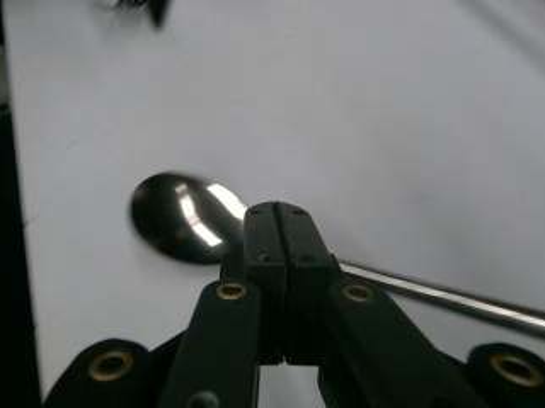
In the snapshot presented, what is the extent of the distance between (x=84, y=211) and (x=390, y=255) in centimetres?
13.5

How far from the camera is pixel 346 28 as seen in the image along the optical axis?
7.64 inches

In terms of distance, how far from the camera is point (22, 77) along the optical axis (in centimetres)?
21.7

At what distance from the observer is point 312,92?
17.9 cm

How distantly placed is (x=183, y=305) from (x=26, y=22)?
0.785ft

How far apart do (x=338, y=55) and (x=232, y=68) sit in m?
0.05

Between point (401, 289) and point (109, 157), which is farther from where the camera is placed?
point (109, 157)

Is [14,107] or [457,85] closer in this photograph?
[457,85]

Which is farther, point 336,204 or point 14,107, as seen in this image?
point 14,107

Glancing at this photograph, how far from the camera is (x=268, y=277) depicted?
2.89 inches

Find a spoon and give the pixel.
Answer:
[174,215]

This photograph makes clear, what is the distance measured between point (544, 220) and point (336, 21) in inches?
5.23

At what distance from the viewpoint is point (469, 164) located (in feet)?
0.50

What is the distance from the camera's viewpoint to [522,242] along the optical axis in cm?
13.6

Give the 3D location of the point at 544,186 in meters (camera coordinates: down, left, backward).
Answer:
(-0.007, -0.098, -0.144)

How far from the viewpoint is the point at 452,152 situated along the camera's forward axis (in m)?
0.15

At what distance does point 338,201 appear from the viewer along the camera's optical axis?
152 mm

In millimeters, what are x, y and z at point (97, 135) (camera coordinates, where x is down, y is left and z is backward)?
(-36, 92, -186)
